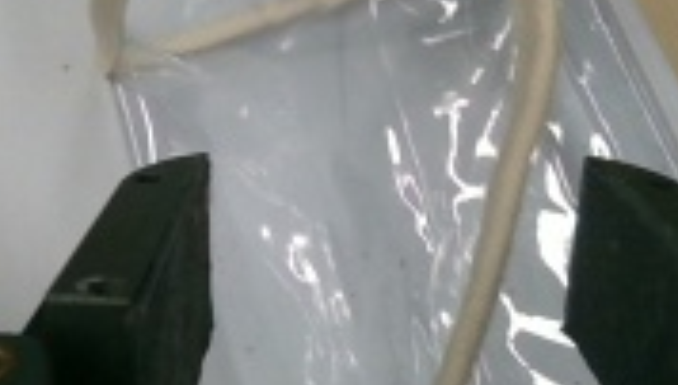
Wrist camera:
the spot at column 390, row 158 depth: 12.1 inches
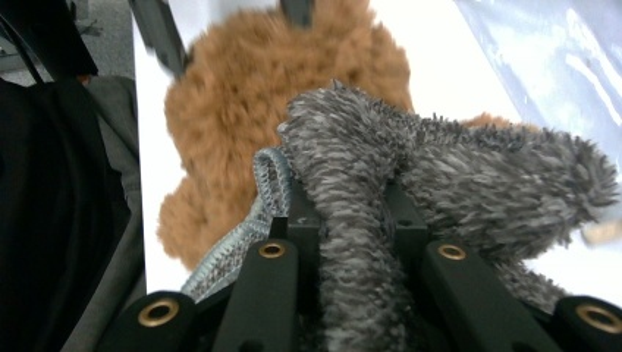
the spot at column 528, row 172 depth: 3.5 inches
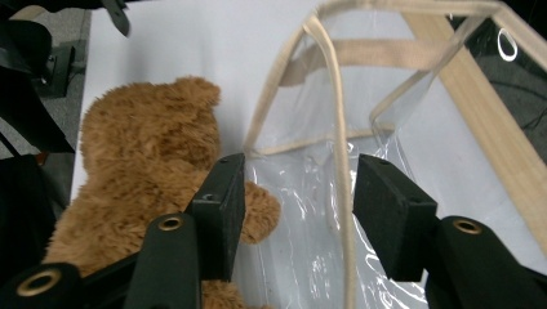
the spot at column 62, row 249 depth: 7.5 inches
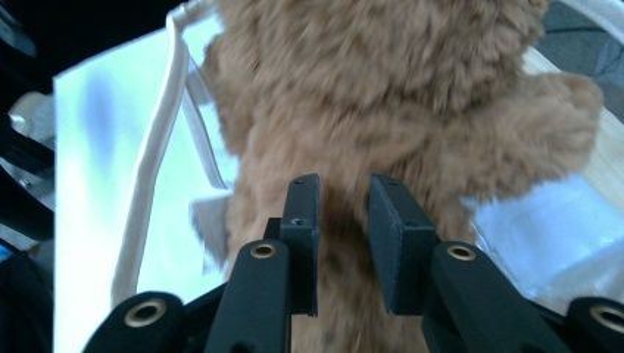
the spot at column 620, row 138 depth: 11.7 inches
